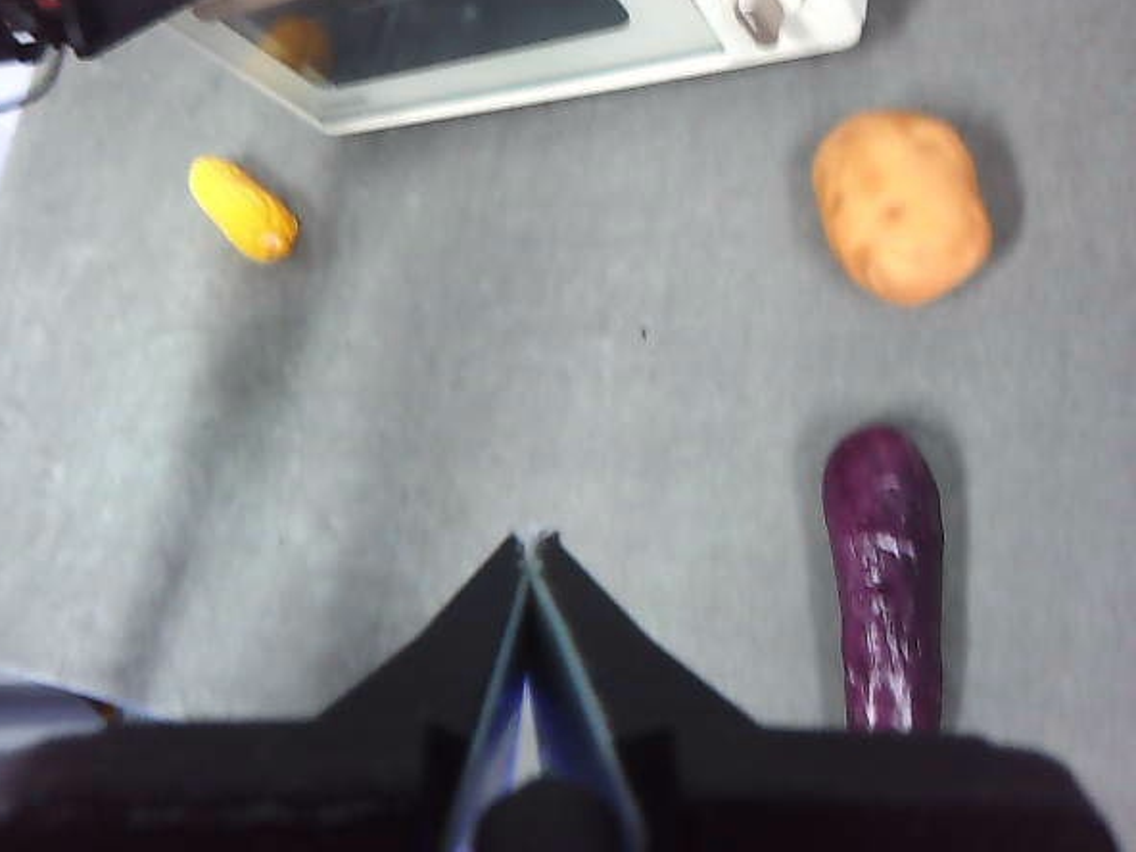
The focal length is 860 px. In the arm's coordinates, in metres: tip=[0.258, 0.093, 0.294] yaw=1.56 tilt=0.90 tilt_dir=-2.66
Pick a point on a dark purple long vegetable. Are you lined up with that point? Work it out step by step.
Dark purple long vegetable: pixel (881, 496)
Where the gripper would land if it went straight down: (859, 673)
Error right in the picture ~ 0.019 m
Error up in the picture ~ 0.065 m
Picture right, in the arm's axes = (cos(yaw), sin(yaw)) = (cos(1.56), sin(1.56)) = (0.011, 1.000)
Picture up, in the arm's axes = (-sin(yaw), cos(yaw)) = (-1.000, 0.011)
Move = error right * picture right + error up * picture up = 0.019 * (0.011, 1.000) + 0.065 * (-1.000, 0.011) = (-0.065, 0.020) m
Target = tip + move = (0.258, 0.093) + (-0.065, 0.020) = (0.193, 0.113) m
Distance to move = sqrt((-0.065)**2 + 0.020**2) = 0.068 m
Lined up (within 0.02 m)? 0.068 >= 0.02, so no
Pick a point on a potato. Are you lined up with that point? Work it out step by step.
Potato: pixel (895, 179)
Where the gripper would land if it went straight down: (859, 673)
Error right in the picture ~ 0.045 m
Error up in the picture ~ 0.188 m
Picture right, in the arm's axes = (cos(yaw), sin(yaw)) = (cos(1.56), sin(1.56)) = (0.011, 1.000)
Picture up, in the arm's axes = (-sin(yaw), cos(yaw)) = (-1.000, 0.011)
Move = error right * picture right + error up * picture up = 0.045 * (0.011, 1.000) + 0.188 * (-1.000, 0.011) = (-0.188, 0.047) m
Target = tip + move = (0.258, 0.093) + (-0.188, 0.047) = (0.070, 0.140) m
Distance to move = sqrt((-0.188)**2 + 0.047**2) = 0.194 m
Lined up (within 0.02 m)? 0.194 >= 0.02, so no
